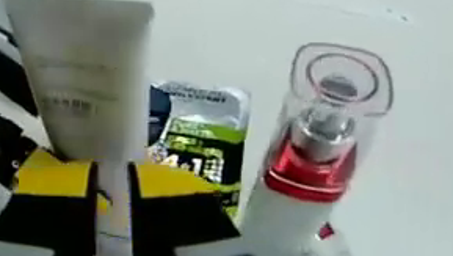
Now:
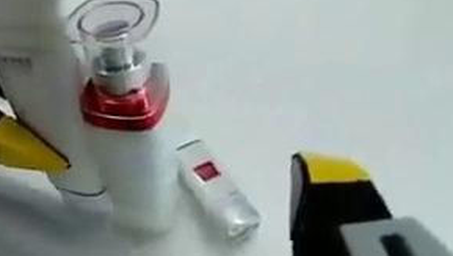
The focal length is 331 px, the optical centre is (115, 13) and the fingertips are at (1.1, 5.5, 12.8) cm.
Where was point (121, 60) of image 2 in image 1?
[335, 127]
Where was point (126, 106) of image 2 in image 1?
[319, 176]
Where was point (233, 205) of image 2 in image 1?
out of view
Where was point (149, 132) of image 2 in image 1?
[329, 204]
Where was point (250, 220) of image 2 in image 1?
out of view
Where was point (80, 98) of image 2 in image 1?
[268, 157]
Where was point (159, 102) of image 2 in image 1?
[347, 173]
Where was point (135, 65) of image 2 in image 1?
[345, 135]
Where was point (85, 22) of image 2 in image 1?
[314, 70]
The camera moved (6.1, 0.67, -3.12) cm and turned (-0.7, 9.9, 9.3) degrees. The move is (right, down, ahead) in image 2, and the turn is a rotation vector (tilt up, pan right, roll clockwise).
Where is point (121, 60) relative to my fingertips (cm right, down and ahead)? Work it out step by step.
Same point in image 1: (335, 127)
Lens distortion: too large to triangulate
Depth: about 13.5 cm
Right of the camera = (x - centre x) * depth / focal length = (121 - 115) * 13.5 / 331 = 0.2 cm
Down from the camera = (y - centre y) * depth / focal length = (60 - 13) * 13.5 / 331 = 1.9 cm
From the fingertips = (right, down, depth) - fingertips = (0.2, 1.9, 13.5) - (1.1, 5.5, 12.8) = (-0.9, -3.6, 0.7) cm
Would closing now pinch that exact spot? no
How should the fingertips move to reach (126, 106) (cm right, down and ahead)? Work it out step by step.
Same point in image 1: (319, 176)
Lens distortion: too large to triangulate
Depth: about 13.7 cm
Right of the camera = (x - centre x) * depth / focal length = (126 - 115) * 13.7 / 331 = 0.5 cm
Down from the camera = (y - centre y) * depth / focal length = (106 - 13) * 13.7 / 331 = 3.8 cm
From the fingertips = (right, down, depth) - fingertips = (0.5, 3.8, 13.7) - (1.1, 5.5, 12.8) = (-0.6, -1.7, 0.9) cm
Would closing now pinch that exact spot? maybe
